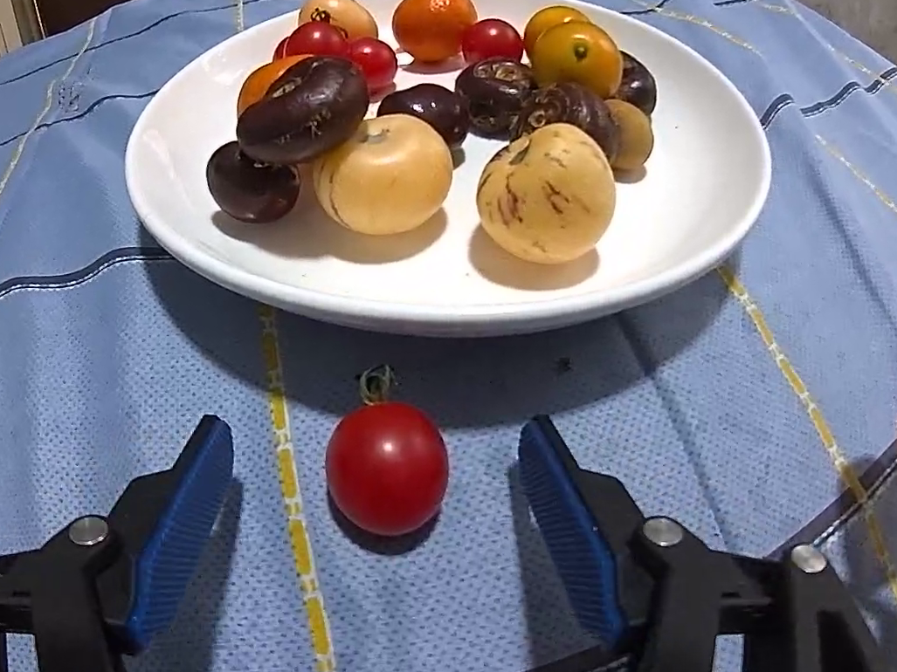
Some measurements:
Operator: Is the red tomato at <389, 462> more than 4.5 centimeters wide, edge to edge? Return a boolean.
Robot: False
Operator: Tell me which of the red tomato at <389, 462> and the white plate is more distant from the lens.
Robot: white plate
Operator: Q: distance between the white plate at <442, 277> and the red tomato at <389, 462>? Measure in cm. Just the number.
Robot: 7.0
